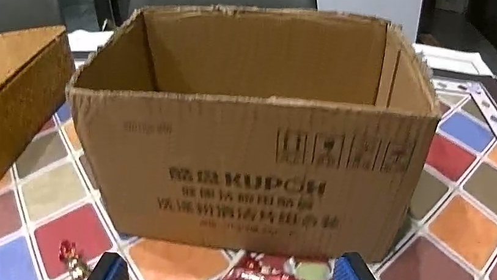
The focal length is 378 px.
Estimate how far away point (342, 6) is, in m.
1.288
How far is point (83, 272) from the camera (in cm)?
27.2
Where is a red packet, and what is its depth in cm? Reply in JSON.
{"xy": [264, 279], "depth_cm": 26.2}
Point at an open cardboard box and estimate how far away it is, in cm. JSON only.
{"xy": [256, 150], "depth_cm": 22.0}
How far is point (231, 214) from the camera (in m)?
0.266
